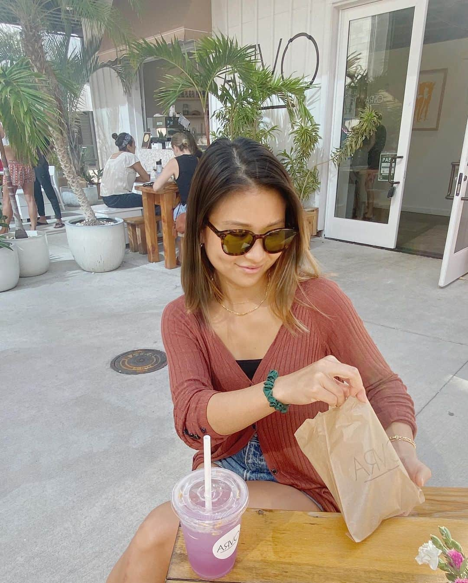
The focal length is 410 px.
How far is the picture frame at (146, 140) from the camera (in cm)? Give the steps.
Edge pixels: (147, 131), (145, 149)
Actual size ≈ 33.5 cm
Apparent size = √((147 − 145)² + (149 − 131)²) = 18 px
Distance = focal length × actual size / apparent size = 410 × 33.5 / 18 = 763.1 cm
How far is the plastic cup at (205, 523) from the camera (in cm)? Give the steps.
Edge pixels: (212, 467), (212, 580)
Actual size ≈ 18.9 cm
Apparent size = 580 − 467 = 113 px
Distance = focal length × actual size / apparent size = 410 × 18.9 / 113 = 68.6 cm
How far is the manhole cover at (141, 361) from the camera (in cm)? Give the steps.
Edge pixels: (110, 366), (166, 357)
Actual size ≈ 37.4 cm
Apparent size = √((166 − 110)² + (366 − 357)²) = 57 px
Distance = focal length × actual size / apparent size = 410 × 37.4 / 57 = 269.0 cm
